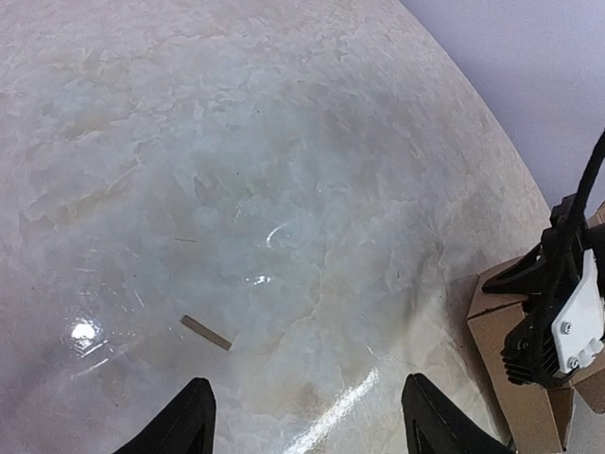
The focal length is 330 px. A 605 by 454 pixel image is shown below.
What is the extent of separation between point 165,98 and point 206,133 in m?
0.041

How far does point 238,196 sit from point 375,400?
0.164 m

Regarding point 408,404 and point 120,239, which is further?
point 120,239

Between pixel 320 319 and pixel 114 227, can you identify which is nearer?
pixel 114 227

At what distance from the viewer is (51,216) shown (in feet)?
0.486

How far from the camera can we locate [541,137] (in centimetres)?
50.8

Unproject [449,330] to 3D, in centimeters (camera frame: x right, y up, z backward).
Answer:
(12.5, -8.8, -25.8)

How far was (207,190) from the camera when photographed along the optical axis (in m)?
0.201

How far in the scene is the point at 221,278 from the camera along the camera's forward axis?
0.609ft

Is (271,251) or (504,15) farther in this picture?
(504,15)

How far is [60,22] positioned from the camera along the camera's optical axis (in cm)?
18.4

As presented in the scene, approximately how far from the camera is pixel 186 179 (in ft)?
0.644

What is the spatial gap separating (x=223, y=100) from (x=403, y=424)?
0.271 meters

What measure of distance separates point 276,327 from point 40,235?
0.478 feet

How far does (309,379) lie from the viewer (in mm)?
187

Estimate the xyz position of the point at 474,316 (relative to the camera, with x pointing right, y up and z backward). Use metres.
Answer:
(0.141, -0.073, -0.245)

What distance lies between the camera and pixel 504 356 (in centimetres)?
15.4
